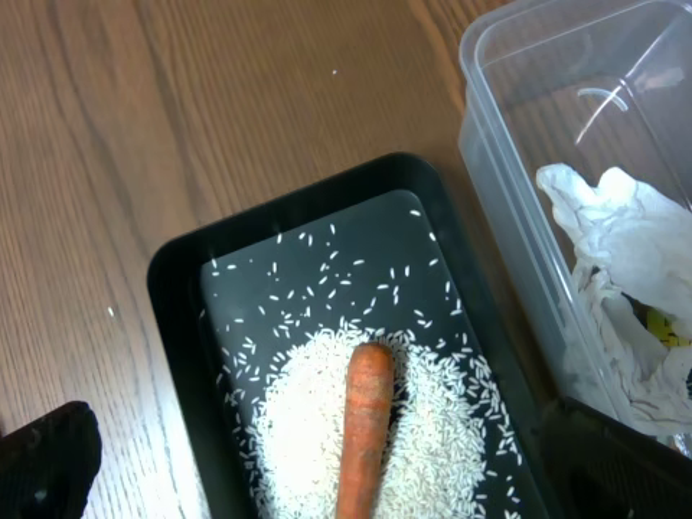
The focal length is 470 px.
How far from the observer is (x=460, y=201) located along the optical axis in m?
0.311

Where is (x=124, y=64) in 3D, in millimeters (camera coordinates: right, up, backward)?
(-171, 151, -350)

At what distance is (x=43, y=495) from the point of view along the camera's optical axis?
0.077 m

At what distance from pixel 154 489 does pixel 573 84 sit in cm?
38.0

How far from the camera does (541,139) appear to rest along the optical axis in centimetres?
30.9

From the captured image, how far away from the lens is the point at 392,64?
1.077ft

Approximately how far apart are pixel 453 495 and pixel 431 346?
87mm

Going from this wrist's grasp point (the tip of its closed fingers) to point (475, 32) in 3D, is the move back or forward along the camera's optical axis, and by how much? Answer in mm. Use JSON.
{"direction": "forward", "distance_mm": 125}

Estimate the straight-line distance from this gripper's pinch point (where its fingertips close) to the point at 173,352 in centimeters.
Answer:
20.3

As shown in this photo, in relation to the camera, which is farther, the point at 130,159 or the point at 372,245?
the point at 130,159

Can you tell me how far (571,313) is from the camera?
20.5 centimetres

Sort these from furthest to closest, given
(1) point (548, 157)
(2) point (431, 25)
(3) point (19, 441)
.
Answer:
1. (2) point (431, 25)
2. (1) point (548, 157)
3. (3) point (19, 441)

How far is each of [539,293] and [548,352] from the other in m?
0.052

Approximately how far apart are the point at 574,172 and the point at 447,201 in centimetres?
8.3

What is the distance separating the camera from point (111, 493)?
0.303 meters

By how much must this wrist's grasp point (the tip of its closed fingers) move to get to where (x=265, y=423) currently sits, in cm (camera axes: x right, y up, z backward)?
(-4.4, -7.1, -20.2)

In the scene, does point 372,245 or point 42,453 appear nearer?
point 42,453

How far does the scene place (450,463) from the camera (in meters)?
0.283

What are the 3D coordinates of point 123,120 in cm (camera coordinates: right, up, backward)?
(-16.9, 10.5, -34.3)

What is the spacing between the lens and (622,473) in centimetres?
7.1

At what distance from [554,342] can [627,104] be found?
16.3cm

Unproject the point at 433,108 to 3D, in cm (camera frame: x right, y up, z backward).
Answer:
(5.8, 10.2, -32.1)

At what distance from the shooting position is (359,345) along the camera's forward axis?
298 millimetres

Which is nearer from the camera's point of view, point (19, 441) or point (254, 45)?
point (19, 441)

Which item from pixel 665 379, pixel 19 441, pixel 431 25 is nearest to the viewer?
pixel 19 441

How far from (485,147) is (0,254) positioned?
35.0 centimetres

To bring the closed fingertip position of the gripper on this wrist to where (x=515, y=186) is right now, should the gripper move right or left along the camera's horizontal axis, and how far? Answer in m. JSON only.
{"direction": "right", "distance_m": 0.082}
